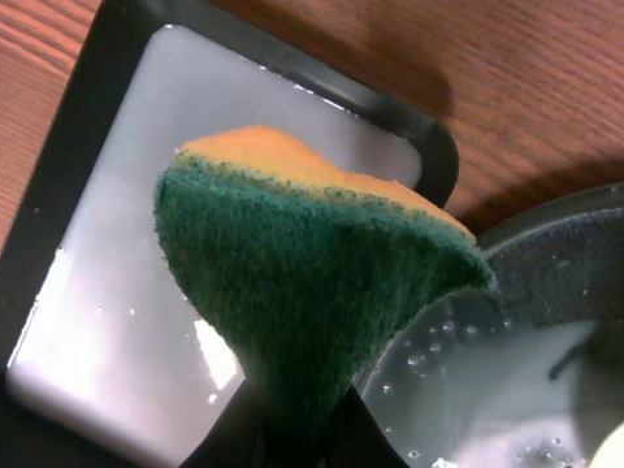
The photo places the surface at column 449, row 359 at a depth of 0.250 m.
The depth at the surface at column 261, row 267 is 0.065 m.
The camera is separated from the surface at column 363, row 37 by 0.230 m.
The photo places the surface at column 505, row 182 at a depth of 0.239 m.
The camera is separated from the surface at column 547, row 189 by 0.240 m.
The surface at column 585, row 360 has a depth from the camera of 0.248 m.
